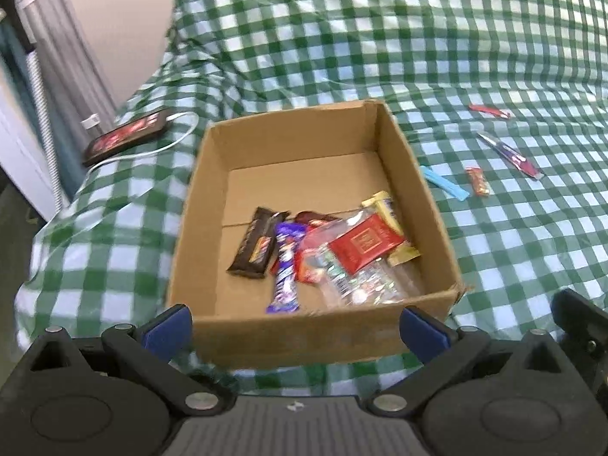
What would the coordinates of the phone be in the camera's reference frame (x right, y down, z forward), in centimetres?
(-26.2, -14.4, 43.1)
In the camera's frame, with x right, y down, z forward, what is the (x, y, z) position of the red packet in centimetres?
(8.4, 1.5, 38.1)
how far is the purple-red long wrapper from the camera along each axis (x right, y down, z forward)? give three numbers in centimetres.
(40.6, -14.3, 49.8)
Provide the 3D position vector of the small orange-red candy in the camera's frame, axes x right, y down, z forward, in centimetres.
(30.4, -8.1, 47.2)
